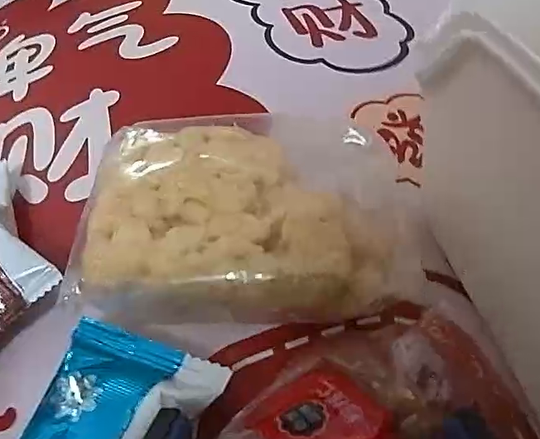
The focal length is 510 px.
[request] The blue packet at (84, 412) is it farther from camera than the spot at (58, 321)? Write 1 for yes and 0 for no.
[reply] 0
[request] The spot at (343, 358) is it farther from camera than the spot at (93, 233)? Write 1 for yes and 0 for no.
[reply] 0
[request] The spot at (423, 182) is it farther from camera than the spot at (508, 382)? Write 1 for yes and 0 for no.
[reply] 1
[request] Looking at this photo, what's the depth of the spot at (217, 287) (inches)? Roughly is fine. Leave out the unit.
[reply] 5
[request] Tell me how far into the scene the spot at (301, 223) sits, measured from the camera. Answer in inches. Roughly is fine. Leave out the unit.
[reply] 5
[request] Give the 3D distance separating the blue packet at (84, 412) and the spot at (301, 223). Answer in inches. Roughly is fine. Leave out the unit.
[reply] 3
